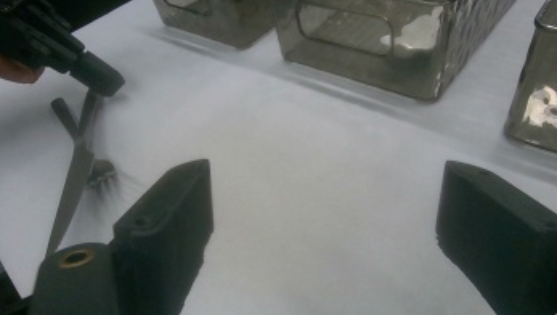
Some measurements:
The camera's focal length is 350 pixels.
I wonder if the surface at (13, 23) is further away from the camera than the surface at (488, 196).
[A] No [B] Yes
[B] Yes
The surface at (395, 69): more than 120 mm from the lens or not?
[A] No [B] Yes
[B] Yes
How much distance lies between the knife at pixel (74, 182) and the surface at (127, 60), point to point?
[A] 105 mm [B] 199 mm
[B] 199 mm
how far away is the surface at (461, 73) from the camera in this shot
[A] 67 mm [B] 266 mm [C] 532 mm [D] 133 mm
[B] 266 mm
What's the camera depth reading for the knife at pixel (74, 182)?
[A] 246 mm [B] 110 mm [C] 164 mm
[A] 246 mm
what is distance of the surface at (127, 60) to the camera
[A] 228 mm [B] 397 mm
[B] 397 mm
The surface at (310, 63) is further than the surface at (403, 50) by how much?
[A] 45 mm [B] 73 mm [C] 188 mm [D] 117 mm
[B] 73 mm
